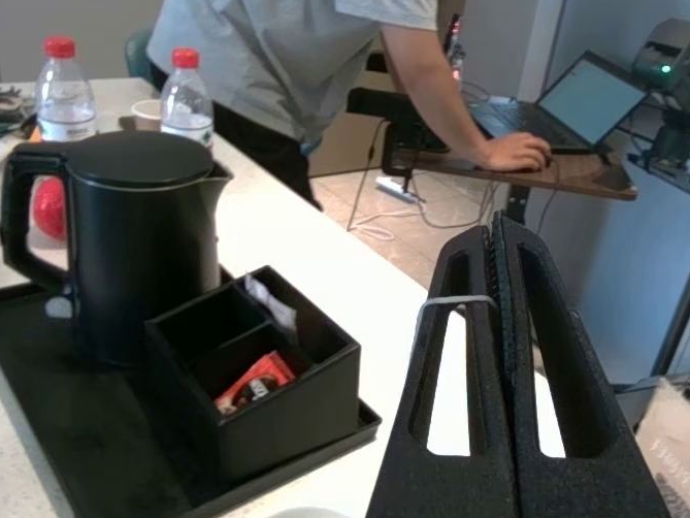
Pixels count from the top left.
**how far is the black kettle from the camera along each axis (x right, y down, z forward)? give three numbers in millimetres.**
(-242, -76, 548)

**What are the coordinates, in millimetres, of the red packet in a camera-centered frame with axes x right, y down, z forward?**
(-140, 87, 550)

